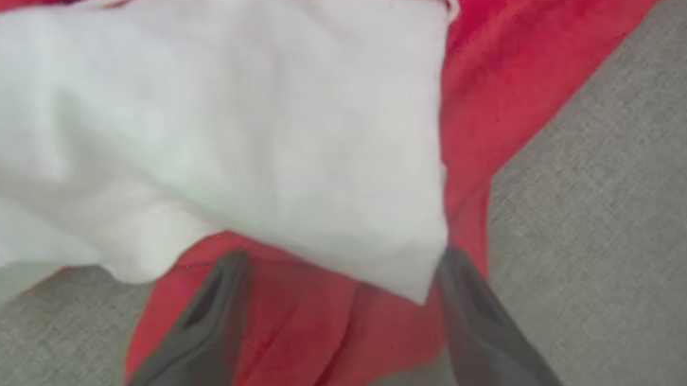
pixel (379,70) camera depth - 10.9 cm
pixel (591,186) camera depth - 14.6 cm
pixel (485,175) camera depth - 13.5 cm
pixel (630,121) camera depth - 15.2 cm
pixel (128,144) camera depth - 8.7 cm
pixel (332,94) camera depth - 10.3 cm
